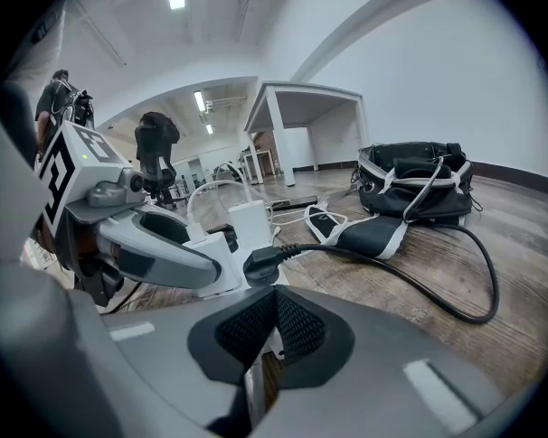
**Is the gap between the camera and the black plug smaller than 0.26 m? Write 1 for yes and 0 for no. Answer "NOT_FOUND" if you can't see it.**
1

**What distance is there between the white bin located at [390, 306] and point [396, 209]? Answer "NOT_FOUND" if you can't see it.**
NOT_FOUND

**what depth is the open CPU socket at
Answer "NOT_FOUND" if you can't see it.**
NOT_FOUND

